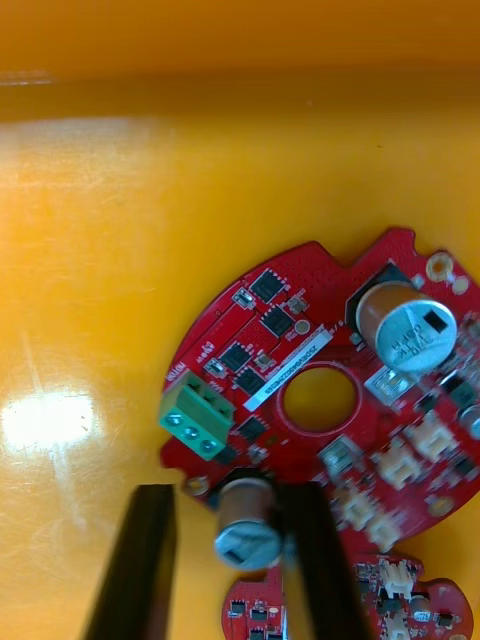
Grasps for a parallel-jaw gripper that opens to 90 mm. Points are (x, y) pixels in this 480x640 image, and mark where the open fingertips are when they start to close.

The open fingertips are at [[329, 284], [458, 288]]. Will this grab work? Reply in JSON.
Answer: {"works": true}

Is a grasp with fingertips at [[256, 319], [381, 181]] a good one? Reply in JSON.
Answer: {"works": false, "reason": "misses"}

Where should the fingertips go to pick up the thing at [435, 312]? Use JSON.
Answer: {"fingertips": [[329, 376], [453, 248]]}

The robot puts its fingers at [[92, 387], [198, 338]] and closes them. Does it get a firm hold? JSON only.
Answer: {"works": false, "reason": "slips"}

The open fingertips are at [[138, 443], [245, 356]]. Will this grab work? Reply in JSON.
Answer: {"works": true}

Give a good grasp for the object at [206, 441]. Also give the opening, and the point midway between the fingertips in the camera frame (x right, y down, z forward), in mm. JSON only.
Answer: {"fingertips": [[155, 447], [244, 366]], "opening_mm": 32, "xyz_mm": [-8, 24, 97]}

